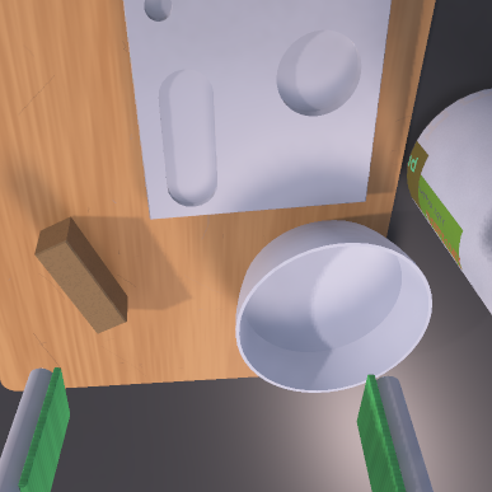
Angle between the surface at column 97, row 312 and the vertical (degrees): 90 degrees
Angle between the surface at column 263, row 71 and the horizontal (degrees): 0 degrees
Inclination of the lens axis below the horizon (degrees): 55 degrees
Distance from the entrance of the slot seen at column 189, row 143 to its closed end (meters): 0.003m
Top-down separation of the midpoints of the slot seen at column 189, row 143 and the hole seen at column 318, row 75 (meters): 0.066m
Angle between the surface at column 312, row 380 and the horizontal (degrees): 82 degrees
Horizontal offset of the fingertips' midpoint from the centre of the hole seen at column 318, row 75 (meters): 0.066m
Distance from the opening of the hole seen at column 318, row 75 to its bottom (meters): 0.006m
